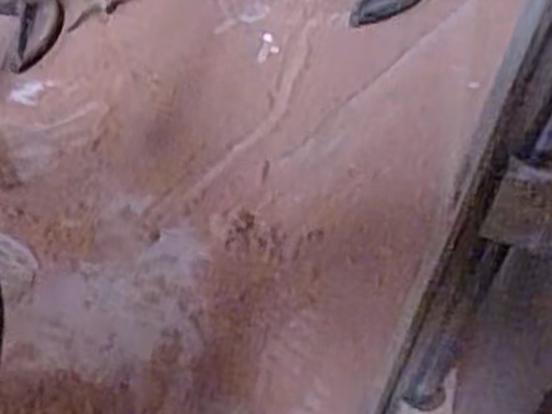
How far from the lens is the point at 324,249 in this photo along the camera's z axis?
774 mm

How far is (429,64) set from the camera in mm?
906

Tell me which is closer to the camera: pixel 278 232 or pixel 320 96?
pixel 278 232

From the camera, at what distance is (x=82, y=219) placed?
2.528 feet

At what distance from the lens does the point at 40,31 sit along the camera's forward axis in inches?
35.79

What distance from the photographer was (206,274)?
74.9cm

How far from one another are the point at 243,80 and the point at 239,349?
28.8 cm

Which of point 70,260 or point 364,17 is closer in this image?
point 70,260

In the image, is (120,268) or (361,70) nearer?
(120,268)

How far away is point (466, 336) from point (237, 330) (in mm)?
225

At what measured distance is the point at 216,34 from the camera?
92.5cm

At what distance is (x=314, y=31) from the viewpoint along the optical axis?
37.27 inches

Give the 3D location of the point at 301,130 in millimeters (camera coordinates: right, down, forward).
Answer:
(22, -69, 852)

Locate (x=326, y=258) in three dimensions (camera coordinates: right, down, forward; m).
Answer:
(0.040, 0.040, 0.768)

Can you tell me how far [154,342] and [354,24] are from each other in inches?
16.28

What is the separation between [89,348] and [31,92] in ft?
0.945

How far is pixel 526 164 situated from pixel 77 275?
41.9 centimetres

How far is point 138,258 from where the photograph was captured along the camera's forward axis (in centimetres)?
75.3

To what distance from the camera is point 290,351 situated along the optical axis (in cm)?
71.5

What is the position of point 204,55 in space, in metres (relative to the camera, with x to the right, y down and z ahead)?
(-0.069, -0.148, 0.910)

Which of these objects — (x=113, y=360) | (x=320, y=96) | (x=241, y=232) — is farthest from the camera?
(x=320, y=96)

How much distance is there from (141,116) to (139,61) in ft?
0.218

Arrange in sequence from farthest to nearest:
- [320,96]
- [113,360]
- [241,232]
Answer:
[320,96] → [241,232] → [113,360]
